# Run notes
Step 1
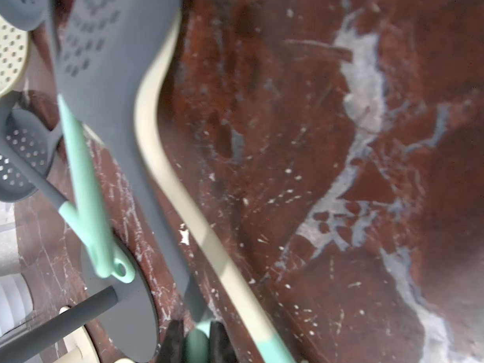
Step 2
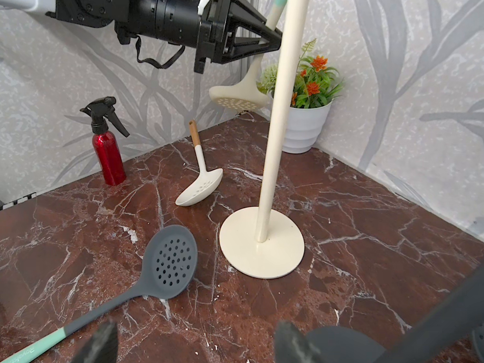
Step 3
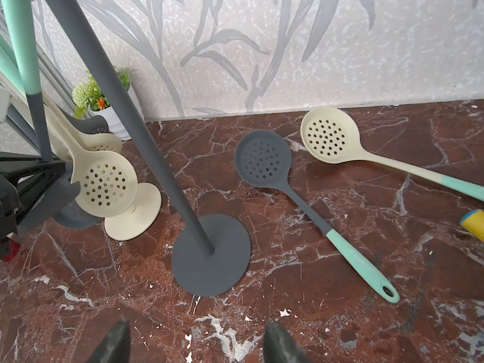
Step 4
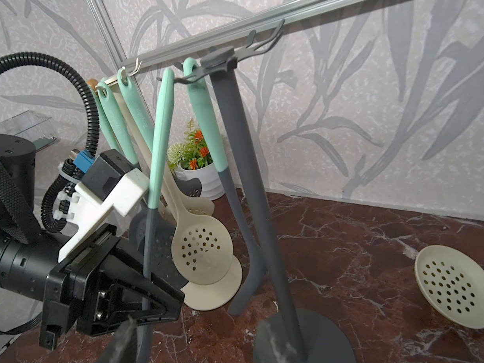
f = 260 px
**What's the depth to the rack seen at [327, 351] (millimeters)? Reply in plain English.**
The depth is 410 mm.

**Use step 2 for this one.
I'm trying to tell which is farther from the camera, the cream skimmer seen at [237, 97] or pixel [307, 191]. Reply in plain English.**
Pixel [307, 191], it's more distant.

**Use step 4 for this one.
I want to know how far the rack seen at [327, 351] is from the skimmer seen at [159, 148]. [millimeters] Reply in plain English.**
It comes to 374 mm.

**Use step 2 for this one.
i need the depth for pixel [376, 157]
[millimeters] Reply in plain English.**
Maybe 623 mm.

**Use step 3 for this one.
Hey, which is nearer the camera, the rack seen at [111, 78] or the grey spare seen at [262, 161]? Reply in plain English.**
The rack is the nearer one.

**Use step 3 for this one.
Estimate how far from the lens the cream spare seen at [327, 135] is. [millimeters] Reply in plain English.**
The depth is 514 mm.

